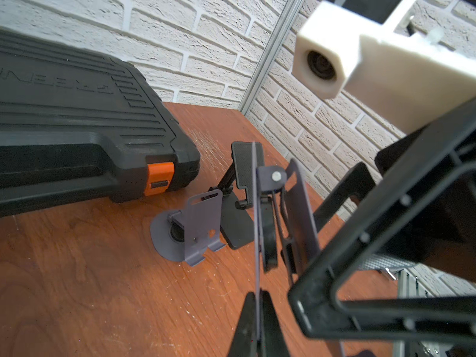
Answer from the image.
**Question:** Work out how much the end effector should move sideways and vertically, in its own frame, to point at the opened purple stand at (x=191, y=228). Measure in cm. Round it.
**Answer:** left by 8 centimeters / down by 7 centimeters

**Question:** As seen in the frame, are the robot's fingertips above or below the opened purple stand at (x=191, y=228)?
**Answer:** below

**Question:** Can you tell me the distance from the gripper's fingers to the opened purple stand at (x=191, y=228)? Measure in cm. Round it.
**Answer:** 17 centimeters

